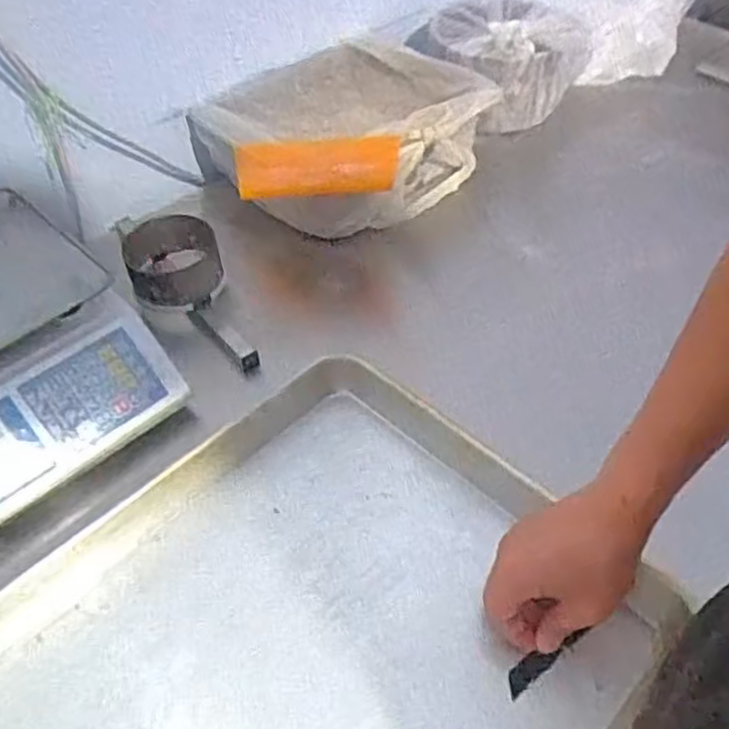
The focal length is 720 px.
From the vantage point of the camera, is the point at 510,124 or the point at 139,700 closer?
the point at 139,700

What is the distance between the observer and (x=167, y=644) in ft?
1.865

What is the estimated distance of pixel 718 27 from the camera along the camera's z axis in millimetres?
1208

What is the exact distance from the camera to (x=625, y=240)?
878mm

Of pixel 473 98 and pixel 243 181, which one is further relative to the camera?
pixel 473 98

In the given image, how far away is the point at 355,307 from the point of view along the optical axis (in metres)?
0.844

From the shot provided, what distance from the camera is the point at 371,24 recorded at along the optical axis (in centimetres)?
104.2

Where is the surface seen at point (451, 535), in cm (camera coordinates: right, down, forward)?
(7.5, 14.8, 62.6)

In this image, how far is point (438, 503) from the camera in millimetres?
644

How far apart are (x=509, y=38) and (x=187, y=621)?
0.838 metres

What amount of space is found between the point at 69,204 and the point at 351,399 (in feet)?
1.535

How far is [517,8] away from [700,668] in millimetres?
954

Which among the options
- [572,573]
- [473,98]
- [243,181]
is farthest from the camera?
[473,98]

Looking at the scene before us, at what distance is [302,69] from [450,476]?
25.21 inches

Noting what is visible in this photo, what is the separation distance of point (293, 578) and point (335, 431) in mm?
150

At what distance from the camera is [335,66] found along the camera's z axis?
1013mm

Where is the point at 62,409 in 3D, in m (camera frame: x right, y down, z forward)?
(-0.271, 0.040, 0.649)

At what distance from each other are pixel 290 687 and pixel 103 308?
0.378m

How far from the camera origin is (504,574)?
530 millimetres

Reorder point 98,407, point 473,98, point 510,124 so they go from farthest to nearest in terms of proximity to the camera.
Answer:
1. point 510,124
2. point 473,98
3. point 98,407

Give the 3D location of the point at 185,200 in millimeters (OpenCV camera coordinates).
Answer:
(-244, -223, 981)

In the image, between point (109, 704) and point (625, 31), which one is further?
point (625, 31)

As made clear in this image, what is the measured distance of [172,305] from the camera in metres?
0.797
